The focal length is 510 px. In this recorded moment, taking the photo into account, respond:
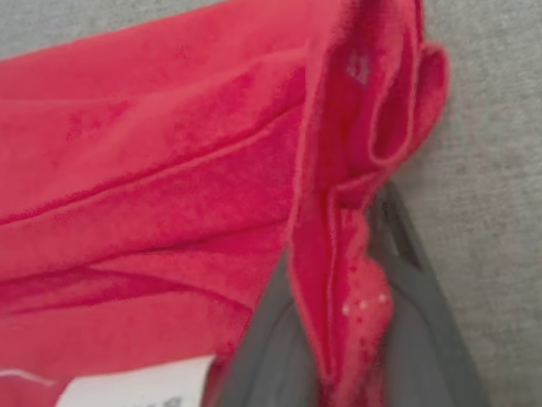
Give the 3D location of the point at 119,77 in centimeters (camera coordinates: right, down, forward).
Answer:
(-3.8, -3.2, 13.5)

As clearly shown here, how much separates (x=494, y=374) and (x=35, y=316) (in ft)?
0.305

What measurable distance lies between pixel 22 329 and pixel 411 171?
8.7 centimetres

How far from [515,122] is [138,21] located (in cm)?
11.4

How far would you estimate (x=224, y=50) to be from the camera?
12.5 cm

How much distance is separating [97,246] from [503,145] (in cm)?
8.8

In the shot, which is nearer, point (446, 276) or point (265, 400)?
point (265, 400)

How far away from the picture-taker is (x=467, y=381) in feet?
0.190

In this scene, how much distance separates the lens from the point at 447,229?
0.309ft

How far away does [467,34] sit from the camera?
0.114 m

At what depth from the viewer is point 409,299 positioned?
70 millimetres

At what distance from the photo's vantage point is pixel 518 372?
0.261ft

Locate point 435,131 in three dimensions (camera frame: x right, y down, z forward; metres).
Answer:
(0.036, -0.016, 0.104)

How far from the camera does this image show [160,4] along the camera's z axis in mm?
159

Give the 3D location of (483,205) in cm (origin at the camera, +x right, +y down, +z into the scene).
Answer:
(4.2, 0.1, 9.4)

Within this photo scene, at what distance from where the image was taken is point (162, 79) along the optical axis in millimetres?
130

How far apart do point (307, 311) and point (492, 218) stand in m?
0.044

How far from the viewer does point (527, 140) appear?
0.315ft

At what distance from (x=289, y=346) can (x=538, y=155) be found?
2.53 inches
